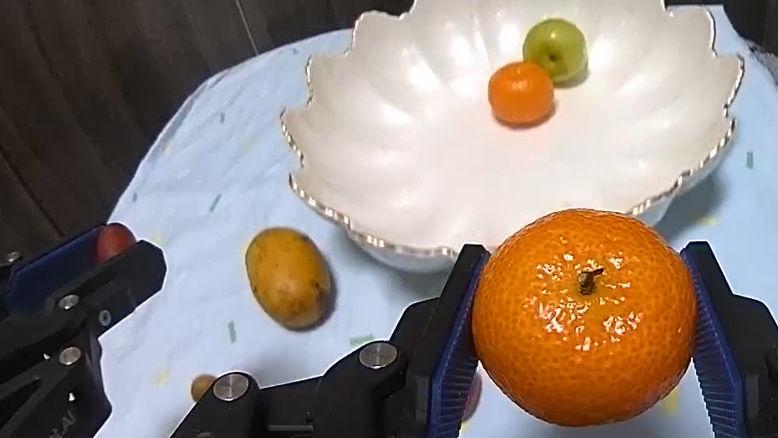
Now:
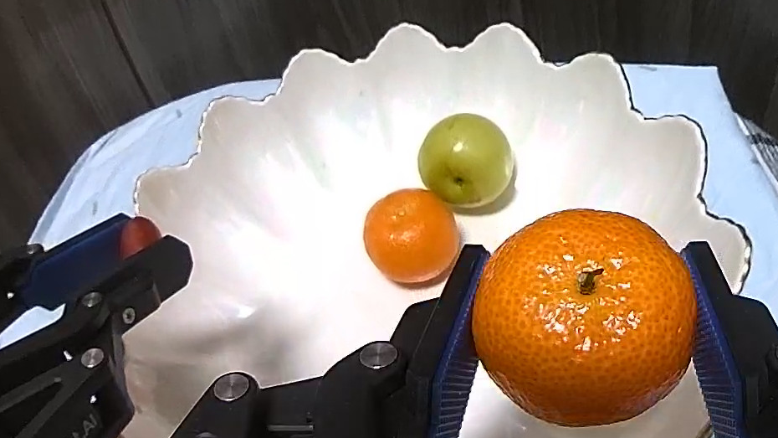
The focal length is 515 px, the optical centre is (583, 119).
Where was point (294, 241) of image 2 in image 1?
[423, 111]
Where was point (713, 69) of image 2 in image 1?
[720, 5]
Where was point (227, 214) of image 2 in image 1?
[372, 92]
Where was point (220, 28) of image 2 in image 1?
out of view
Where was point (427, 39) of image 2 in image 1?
out of view
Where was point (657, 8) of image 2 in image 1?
out of view
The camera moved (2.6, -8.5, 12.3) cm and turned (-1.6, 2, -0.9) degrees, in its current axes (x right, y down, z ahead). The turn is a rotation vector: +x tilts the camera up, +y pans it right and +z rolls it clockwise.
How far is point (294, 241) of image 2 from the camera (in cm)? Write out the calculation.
Same point in image 1: (423, 111)
Lens distortion: too large to triangulate
Depth ≈ 24.3 cm
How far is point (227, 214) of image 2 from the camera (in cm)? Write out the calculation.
Same point in image 1: (372, 92)
Lens distortion: too large to triangulate
Depth ≈ 22.8 cm
